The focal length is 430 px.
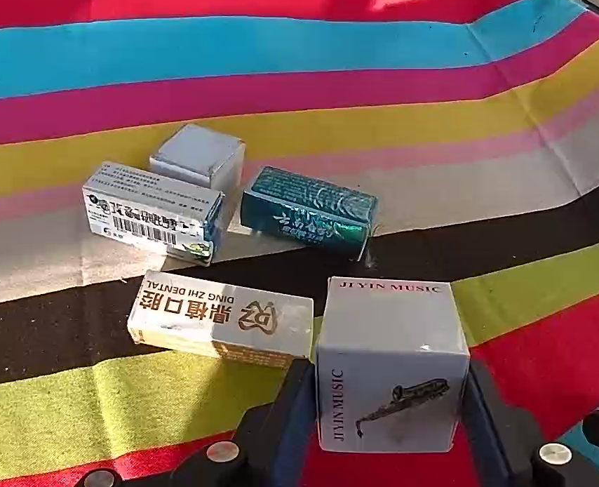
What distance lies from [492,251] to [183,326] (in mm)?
202

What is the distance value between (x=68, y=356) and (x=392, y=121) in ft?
0.941

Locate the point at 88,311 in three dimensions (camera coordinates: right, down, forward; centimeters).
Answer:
(-10.2, 3.1, 18.8)

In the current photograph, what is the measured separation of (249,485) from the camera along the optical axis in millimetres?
71

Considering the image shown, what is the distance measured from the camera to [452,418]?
0.104 meters

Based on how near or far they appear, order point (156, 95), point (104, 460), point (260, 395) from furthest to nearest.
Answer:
1. point (156, 95)
2. point (260, 395)
3. point (104, 460)

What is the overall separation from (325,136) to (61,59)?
0.726 ft

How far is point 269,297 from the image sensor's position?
19.2 centimetres

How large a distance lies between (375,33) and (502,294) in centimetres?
27.8

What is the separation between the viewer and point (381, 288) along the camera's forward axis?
0.129 meters

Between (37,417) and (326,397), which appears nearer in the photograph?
(326,397)

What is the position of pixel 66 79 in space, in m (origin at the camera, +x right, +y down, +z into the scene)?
(-0.182, -0.121, 0.277)

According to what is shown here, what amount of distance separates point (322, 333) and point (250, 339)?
0.074 meters

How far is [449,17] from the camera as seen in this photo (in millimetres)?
405

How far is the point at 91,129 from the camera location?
27.1 centimetres

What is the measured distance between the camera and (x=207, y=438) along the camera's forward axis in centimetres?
15.8

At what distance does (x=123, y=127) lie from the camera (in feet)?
0.915

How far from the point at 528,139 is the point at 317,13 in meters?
0.230

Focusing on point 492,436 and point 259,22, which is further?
point 259,22

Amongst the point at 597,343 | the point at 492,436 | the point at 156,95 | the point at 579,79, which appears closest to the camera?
the point at 492,436

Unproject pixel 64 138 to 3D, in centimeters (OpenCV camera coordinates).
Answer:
(-16.6, -7.1, 26.1)

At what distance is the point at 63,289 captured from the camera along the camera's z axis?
193mm

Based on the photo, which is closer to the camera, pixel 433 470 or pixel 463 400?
pixel 463 400
